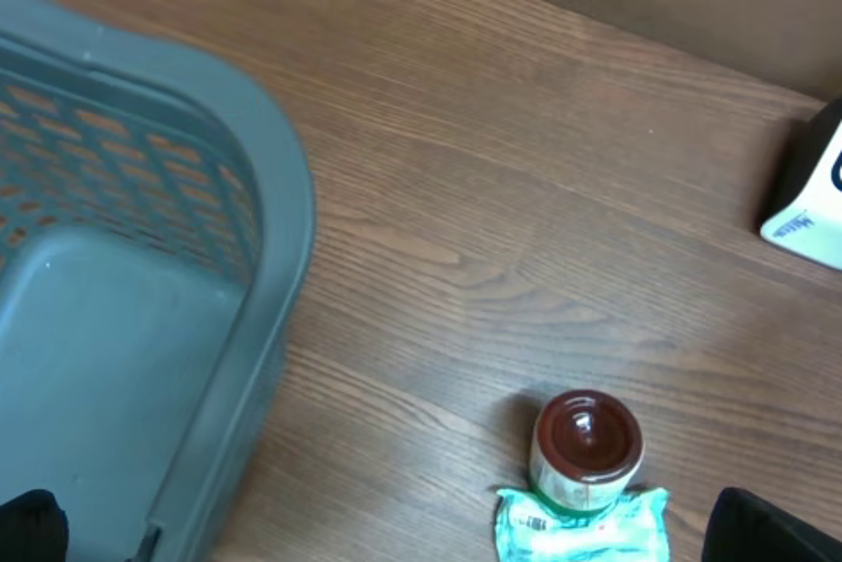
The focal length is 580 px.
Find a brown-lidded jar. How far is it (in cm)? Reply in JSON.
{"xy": [587, 444], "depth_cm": 36.4}
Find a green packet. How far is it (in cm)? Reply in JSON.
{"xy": [607, 546], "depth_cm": 40.9}
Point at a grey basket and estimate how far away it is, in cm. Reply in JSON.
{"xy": [55, 197], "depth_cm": 40.2}
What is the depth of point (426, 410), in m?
0.457
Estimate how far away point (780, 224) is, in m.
0.452
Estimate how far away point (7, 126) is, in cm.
29.6
